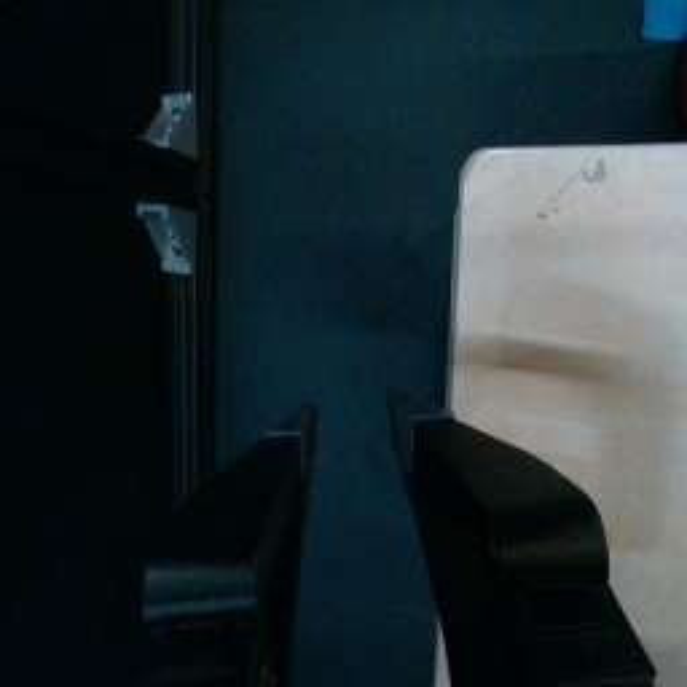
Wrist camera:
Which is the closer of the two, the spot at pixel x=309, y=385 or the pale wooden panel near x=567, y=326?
The closer one is the pale wooden panel near x=567, y=326.
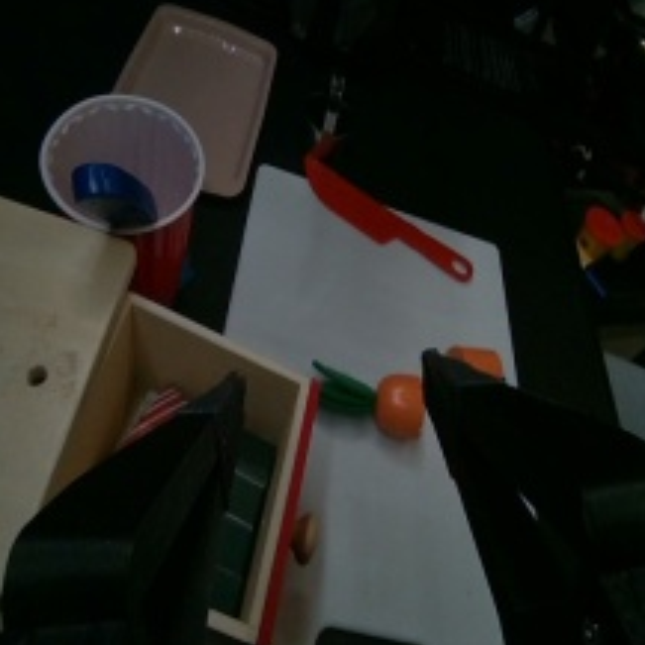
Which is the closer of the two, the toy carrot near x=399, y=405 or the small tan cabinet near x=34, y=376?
The closer one is the small tan cabinet.
